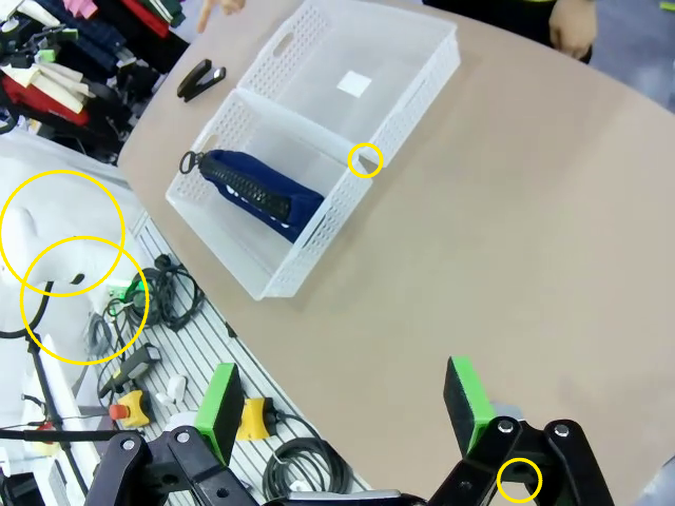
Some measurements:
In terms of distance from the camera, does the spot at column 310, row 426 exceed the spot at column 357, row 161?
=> Yep
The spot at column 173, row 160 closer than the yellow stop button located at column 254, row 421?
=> Nope
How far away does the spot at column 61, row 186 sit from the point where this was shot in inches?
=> Approximately 62.9 in
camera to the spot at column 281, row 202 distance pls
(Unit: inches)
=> Approximately 18.1 in
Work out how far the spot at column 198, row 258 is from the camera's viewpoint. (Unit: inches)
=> Approximately 24.7 in
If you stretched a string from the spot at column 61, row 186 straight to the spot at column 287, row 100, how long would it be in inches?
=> Approximately 65.7 in
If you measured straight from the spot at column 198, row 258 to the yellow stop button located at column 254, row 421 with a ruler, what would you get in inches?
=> Approximately 11.6 in
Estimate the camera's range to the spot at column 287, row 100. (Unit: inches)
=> Approximately 23.9 in
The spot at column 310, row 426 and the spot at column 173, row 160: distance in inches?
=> Approximately 23.1 in
